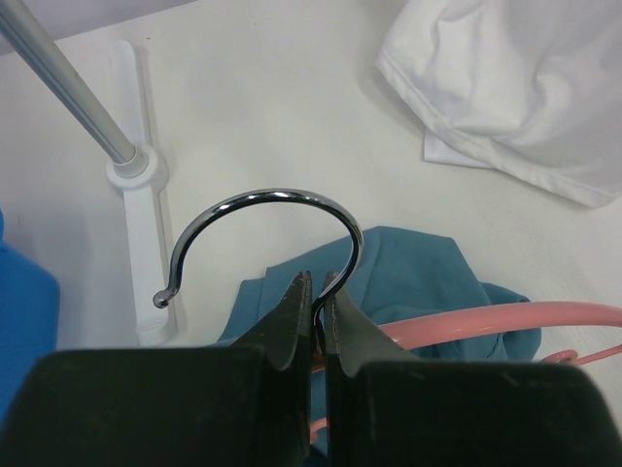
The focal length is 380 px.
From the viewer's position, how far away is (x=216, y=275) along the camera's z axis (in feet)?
1.22

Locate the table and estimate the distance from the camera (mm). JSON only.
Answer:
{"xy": [292, 97], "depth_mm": 453}

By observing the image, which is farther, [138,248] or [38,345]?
[138,248]

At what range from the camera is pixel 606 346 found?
33.8 cm

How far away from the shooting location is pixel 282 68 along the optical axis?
0.47 m

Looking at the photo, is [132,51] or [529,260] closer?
[529,260]

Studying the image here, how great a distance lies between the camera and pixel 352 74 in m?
0.46

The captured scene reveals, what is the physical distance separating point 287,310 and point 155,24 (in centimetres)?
54.7

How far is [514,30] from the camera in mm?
361

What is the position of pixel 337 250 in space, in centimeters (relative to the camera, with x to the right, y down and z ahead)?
(2.1, 1.6, 36.4)

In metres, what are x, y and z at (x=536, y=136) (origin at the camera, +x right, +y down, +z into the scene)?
(0.217, -0.096, 0.369)

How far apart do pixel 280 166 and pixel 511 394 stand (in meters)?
0.40

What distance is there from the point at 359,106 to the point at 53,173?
356mm

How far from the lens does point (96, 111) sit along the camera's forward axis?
31.3 cm

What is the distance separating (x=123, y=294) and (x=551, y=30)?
0.47 m

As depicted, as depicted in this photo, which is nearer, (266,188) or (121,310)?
(121,310)

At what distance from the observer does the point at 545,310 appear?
154mm

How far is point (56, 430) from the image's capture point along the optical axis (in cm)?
3.0

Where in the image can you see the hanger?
[505,323]
